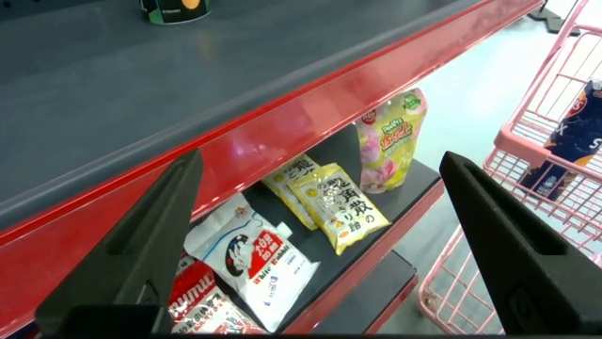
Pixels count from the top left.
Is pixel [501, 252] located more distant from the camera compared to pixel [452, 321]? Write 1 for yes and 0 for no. 0
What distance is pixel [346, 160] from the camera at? 72.7 centimeters
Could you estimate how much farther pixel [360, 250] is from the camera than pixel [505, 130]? 8.3 centimeters
